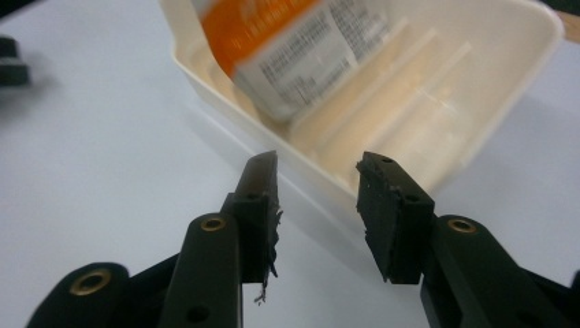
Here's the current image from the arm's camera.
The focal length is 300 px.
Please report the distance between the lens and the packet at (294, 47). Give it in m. About 0.164 metres from the camera.
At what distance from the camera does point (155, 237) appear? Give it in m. Somewhere near 0.220 metres.
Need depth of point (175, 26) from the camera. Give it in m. About 0.247 metres.
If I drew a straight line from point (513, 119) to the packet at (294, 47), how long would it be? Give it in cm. Straight line: 19.5 centimetres.
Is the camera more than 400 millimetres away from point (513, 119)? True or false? false
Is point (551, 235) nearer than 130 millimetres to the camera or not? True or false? false
